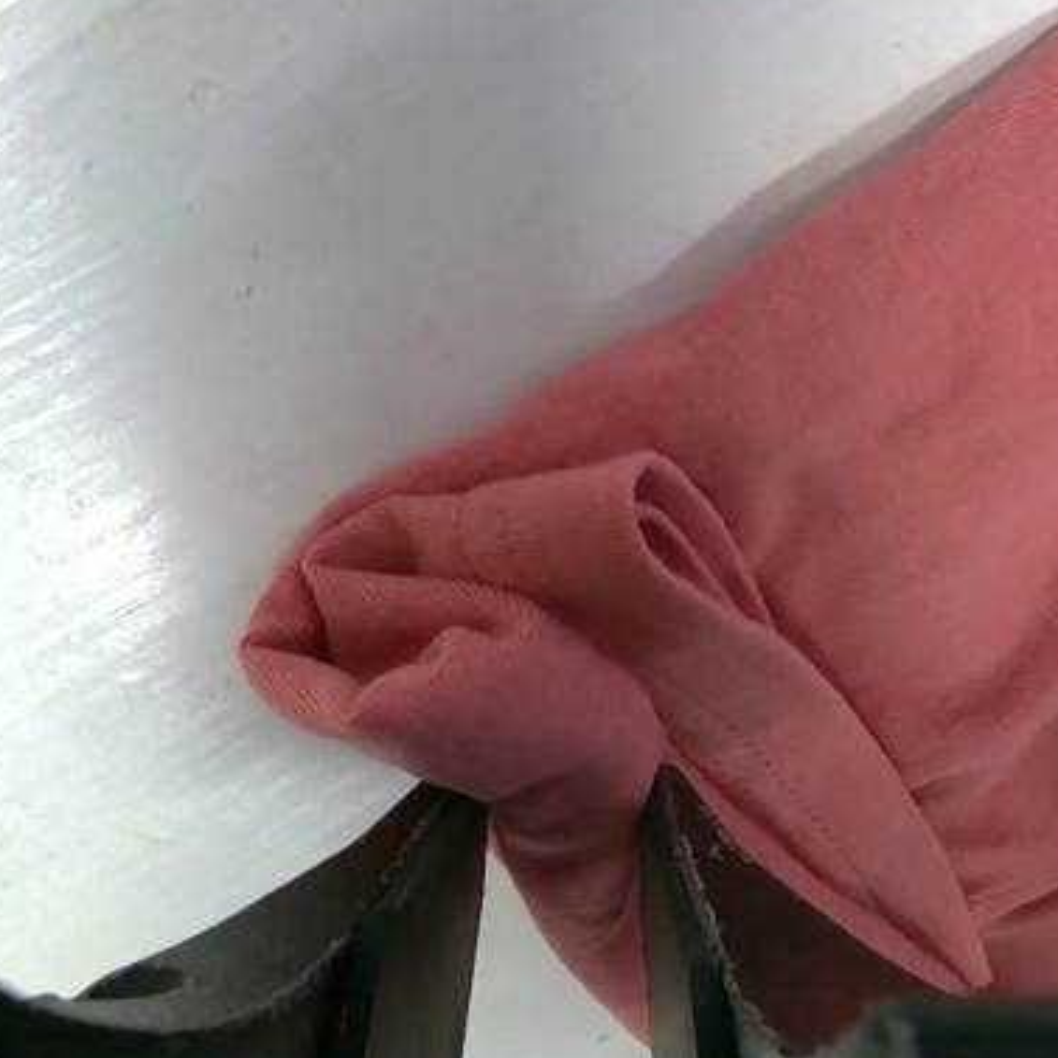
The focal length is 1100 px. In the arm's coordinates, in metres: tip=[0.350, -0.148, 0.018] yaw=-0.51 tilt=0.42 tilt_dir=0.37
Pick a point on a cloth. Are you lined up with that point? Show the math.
Cloth: pixel (1036, 548)
Spot straight below the gripper: (561, 783)
Gap right in the image ≈ 0.067 m
Gap up in the image ≈ 0.027 m
Image right, in the arm's axes = (cos(yaw), sin(yaw)) = (cos(-0.51), sin(-0.51)) = (0.873, -0.488)
Image up, in the arm's axes = (-sin(yaw), cos(yaw)) = (0.488, 0.873)
Move = gap right × image right + gap up × image up = 0.067 × (0.873, -0.488) + 0.027 × (0.488, 0.873) = (0.072, -0.009) m
Target = tip + move = (0.350, -0.148) + (0.072, -0.009) = (0.422, -0.157) m
Length of the move = √(0.072² + (-0.009)²) = 0.073 m
Lined up (within 0.02 m)? 0.073 ≥ 0.02, so no
